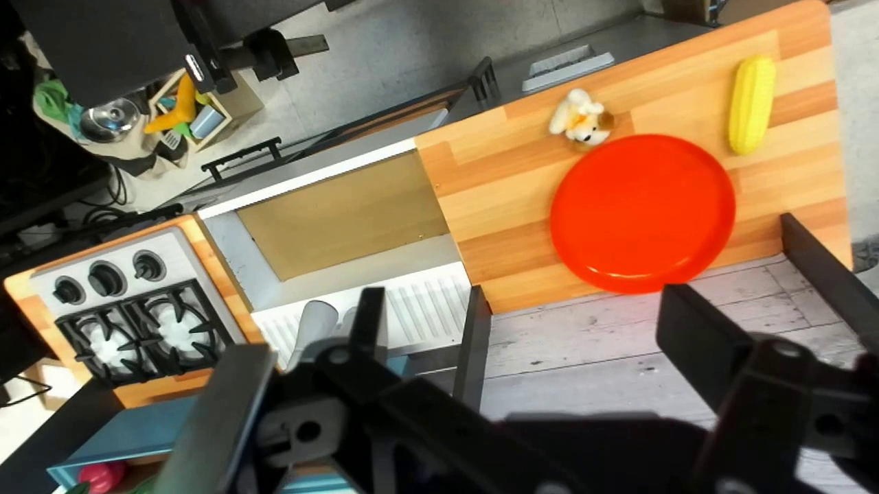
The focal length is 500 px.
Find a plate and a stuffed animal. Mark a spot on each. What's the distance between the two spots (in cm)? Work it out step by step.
Plate: at (642, 213), depth ~ 54.6 cm
Stuffed animal: at (577, 119), depth ~ 48.1 cm
Offset across the image ~ 12.3 cm
Depth offset = 54.6 - 48.1 = 6.5 cm
Distance = sqrt(offset across the image**2 + depth offset**2) = sqrt(12.3**2 + 6.5**2) = 13.9 cm
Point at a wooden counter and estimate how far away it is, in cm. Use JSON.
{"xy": [505, 205], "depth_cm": 58.2}
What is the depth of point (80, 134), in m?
1.322
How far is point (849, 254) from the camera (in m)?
0.532
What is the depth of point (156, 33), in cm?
43.8
